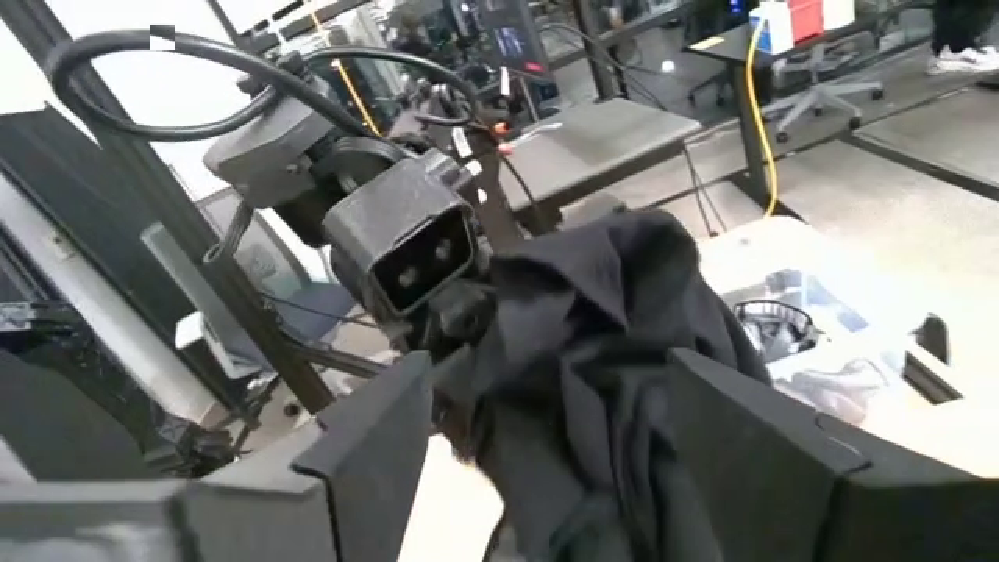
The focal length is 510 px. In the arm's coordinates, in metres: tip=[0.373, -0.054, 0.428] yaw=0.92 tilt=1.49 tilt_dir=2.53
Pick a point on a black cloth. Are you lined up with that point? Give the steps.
Black cloth: at (556, 391)
Spot straight below the gripper: below the picture
Gap right in the picture ≈ -0.014 m
Gap up in the picture ≈ 0.067 m
Picture right, in the arm's axes = (cos(yaw), sin(yaw)) = (cos(0.92), sin(0.92)) = (0.606, 0.796)
Picture up, in the arm's axes = (-sin(yaw), cos(yaw)) = (-0.796, 0.606)
Move = gap right × picture right + gap up × picture up = -0.014 × (0.606, 0.796) + 0.067 × (-0.796, 0.606) = (-0.062, 0.029) m
Target = tip + move = (0.373, -0.054) + (-0.062, 0.029) = (0.311, -0.025) m
Length of the move = √((-0.062)² + 0.029²) = 0.068 m
Lined up (within 0.02 m)? 0.068 ≥ 0.02, so no
